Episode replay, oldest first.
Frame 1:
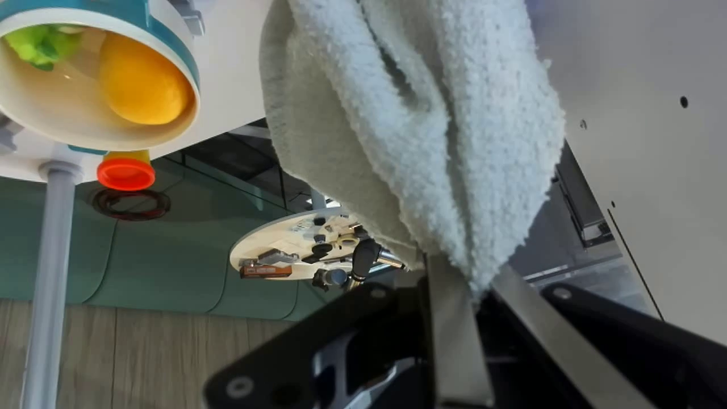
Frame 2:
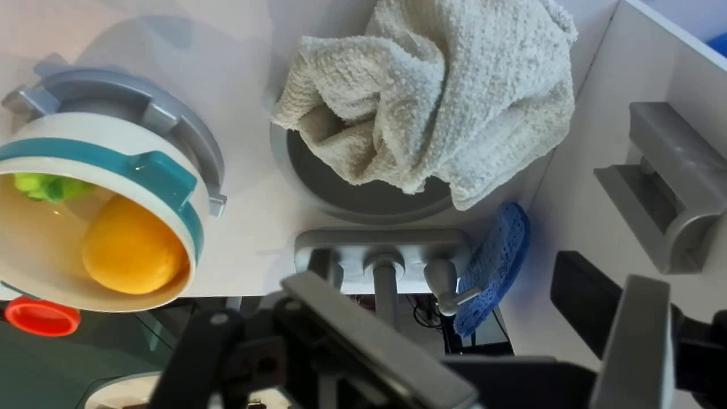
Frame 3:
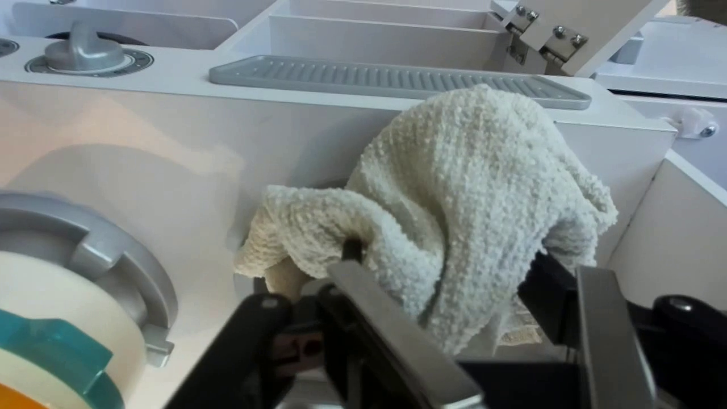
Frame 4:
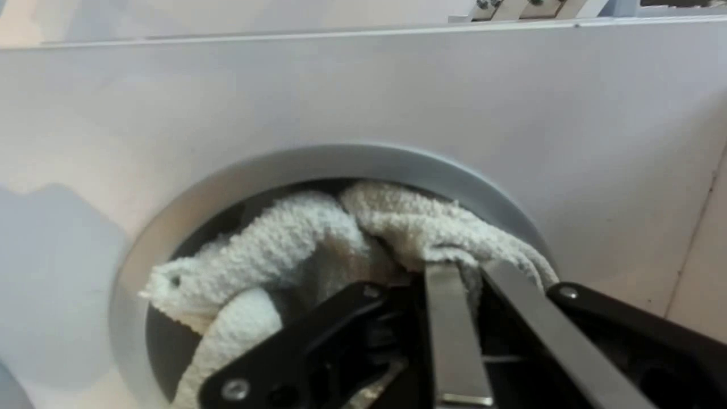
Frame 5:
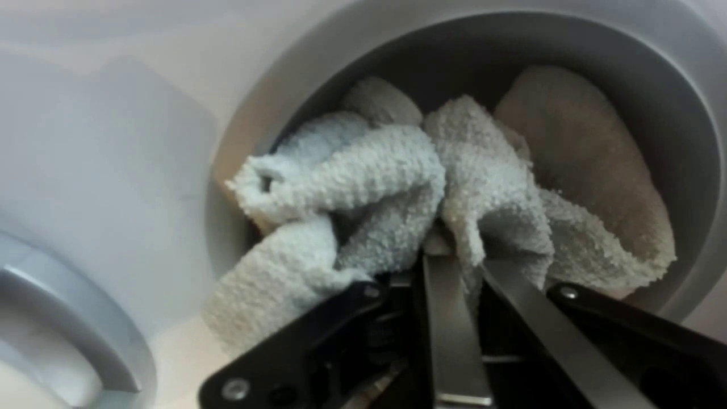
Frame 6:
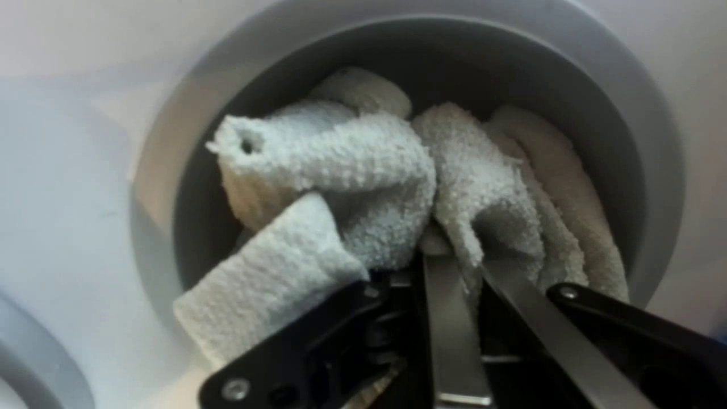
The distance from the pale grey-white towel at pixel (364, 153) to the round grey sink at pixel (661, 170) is 0.08 m.
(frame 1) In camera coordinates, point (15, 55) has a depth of 0.27 m.
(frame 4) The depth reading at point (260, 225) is 0.13 m.
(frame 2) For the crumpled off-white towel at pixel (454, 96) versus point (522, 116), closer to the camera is the crumpled off-white towel at pixel (454, 96).
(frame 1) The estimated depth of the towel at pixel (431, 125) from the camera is 0.12 m.
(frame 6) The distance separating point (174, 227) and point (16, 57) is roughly 0.05 m.
